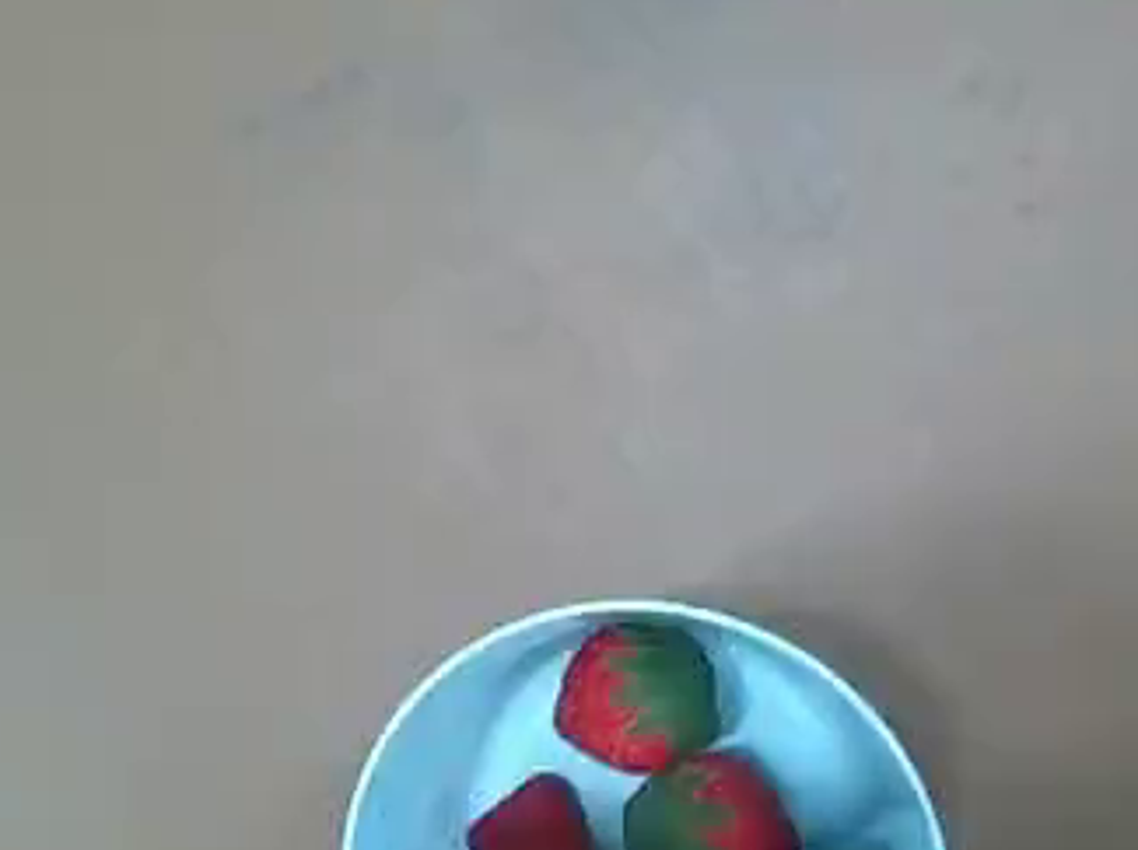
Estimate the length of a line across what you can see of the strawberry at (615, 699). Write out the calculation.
Physical size ≈ 3.2 cm
Opposite edges: (558, 699), (716, 699)
Size in the image = 716 − 558 = 158 px
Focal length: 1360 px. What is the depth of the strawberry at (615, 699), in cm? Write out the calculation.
Depth = focal length × physical size ÷ size in the image = 1360 × 3.2 ÷ 158 = 27.5 cm
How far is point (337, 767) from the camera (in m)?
0.32
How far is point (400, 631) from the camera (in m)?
0.31
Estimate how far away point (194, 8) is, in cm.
30.3
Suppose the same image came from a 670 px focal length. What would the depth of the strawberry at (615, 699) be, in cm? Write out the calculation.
Depth = focal length × physical size ÷ size in the image = 670 × 3.2 ÷ 158 = 13.6 cm
